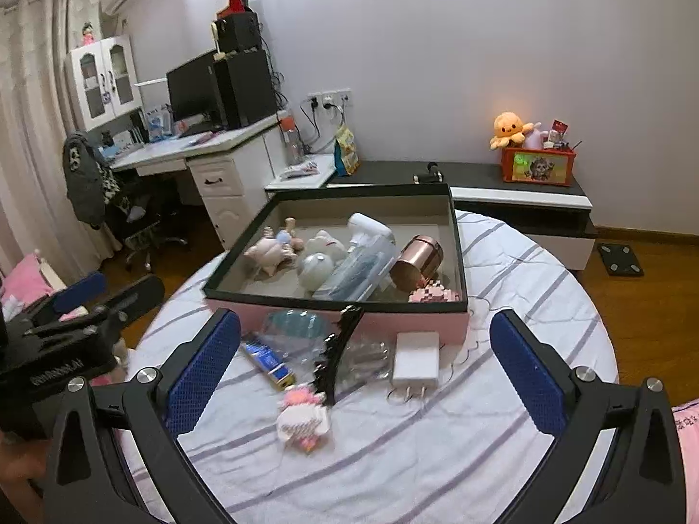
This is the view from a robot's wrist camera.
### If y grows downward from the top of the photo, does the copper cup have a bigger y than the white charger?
No

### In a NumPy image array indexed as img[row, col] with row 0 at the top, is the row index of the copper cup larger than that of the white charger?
No

